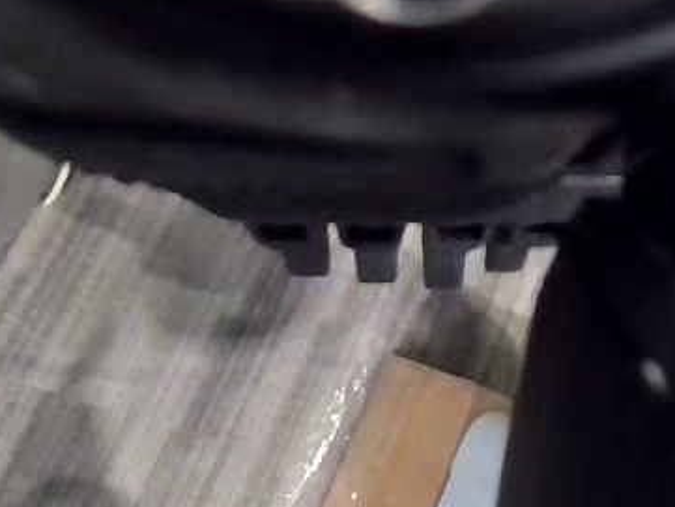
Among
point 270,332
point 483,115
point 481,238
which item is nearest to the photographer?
point 483,115

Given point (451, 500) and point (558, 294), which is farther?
point (451, 500)

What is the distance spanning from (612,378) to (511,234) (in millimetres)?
55

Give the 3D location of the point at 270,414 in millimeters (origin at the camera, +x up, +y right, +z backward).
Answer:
(-199, -82, -690)

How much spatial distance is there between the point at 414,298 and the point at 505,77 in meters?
0.74

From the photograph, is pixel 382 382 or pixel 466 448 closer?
pixel 466 448

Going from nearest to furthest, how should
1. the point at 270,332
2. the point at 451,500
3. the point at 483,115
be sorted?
1. the point at 483,115
2. the point at 451,500
3. the point at 270,332

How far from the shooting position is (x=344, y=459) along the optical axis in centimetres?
69.6

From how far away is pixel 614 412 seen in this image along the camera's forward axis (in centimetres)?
4.8

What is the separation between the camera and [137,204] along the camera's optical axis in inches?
24.88

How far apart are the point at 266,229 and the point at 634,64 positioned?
67mm

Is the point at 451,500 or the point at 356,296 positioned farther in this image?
the point at 356,296

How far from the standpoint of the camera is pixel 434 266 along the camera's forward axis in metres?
0.14

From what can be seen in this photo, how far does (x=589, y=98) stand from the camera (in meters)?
0.05

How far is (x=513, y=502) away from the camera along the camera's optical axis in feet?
0.20

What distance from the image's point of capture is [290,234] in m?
0.11

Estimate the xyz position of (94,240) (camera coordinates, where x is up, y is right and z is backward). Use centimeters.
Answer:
(1.1, -24.4, -61.7)

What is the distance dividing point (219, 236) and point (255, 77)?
0.62m

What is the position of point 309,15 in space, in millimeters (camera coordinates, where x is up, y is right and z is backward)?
(19, -2, -49)

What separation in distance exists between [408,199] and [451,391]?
546 mm

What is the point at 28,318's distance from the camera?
59.5cm

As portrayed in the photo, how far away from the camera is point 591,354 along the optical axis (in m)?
0.05

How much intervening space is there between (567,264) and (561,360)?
1.1 cm
